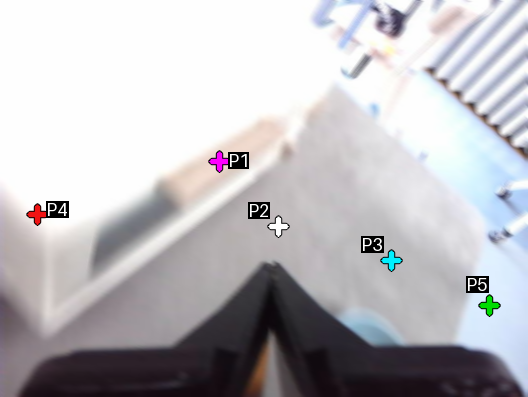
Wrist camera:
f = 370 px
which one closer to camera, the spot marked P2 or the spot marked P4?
The spot marked P4.
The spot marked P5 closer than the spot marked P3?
Nope.
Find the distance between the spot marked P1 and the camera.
30 centimetres.
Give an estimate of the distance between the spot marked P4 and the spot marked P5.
199 centimetres.
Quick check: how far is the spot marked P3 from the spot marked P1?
40 centimetres.
